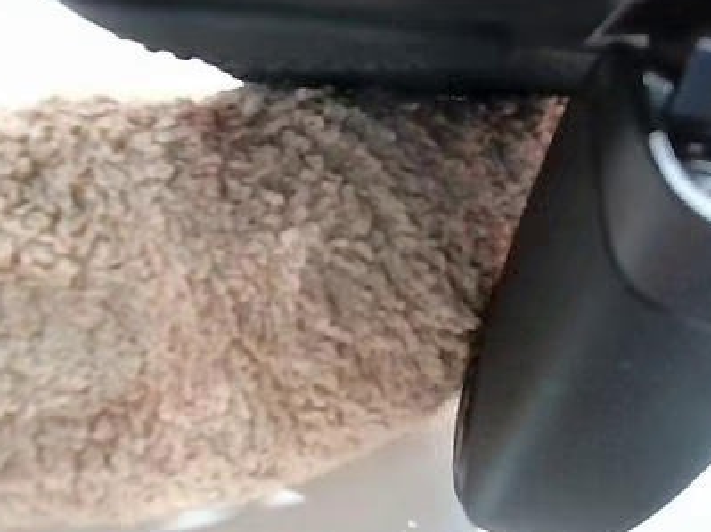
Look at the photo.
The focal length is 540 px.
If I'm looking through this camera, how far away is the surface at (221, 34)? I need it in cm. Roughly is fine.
roughly 7 centimeters
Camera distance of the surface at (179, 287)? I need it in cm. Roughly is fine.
roughly 9 centimeters
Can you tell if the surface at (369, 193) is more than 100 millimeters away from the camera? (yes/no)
no
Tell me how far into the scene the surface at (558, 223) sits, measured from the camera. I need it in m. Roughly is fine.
roughly 0.07 meters
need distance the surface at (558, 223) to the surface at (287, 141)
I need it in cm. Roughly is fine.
roughly 4 centimeters
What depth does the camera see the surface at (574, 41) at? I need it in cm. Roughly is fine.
roughly 6 centimeters
